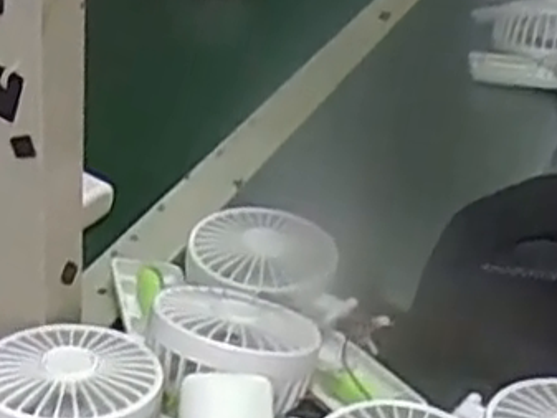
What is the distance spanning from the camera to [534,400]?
1.732 feet

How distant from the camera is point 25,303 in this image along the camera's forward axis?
0.528 metres

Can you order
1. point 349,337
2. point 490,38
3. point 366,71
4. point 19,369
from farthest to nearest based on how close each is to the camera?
point 490,38 → point 366,71 → point 349,337 → point 19,369

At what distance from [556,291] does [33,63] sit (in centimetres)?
31.3

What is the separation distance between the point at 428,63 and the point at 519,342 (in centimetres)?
37.3

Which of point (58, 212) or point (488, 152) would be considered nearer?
point (58, 212)

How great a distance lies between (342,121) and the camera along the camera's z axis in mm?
887

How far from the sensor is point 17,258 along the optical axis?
0.514m

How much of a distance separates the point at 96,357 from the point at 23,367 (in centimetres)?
3.4

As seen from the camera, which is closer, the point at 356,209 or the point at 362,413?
the point at 362,413

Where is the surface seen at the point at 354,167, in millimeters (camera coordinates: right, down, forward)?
(64, -35, 920)

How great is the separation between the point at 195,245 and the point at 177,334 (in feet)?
0.376

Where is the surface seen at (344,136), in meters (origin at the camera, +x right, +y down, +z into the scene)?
(0.055, -0.060, 0.898)

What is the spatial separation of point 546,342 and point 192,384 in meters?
0.221

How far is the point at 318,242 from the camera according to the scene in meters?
0.646

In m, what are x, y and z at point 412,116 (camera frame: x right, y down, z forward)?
(0.111, -0.077, 0.901)

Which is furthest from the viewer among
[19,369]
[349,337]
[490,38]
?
[490,38]

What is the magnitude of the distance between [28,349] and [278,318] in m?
0.132

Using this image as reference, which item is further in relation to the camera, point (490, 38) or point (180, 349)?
point (490, 38)

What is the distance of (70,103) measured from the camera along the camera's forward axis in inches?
19.86

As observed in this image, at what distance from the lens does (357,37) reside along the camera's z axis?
106.2 centimetres

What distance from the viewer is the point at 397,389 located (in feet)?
1.901

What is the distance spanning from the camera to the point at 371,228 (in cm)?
95.0
